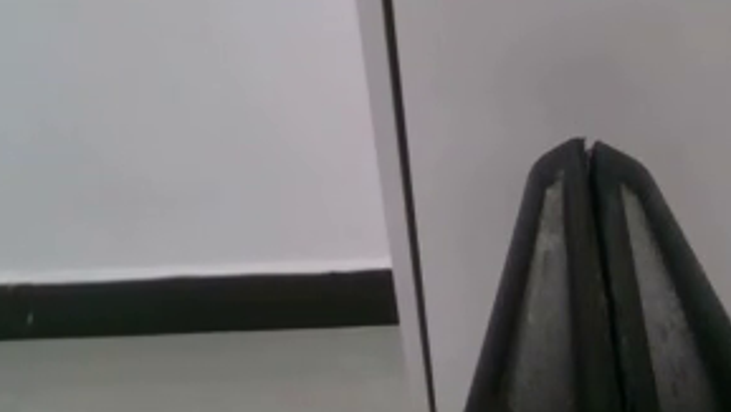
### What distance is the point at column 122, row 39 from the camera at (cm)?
~60.8 cm

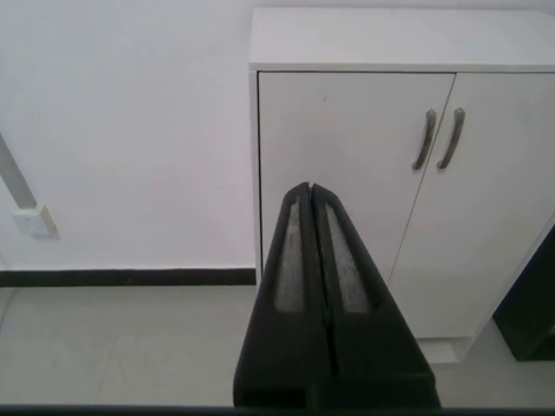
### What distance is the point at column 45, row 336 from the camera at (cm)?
~96.9 cm

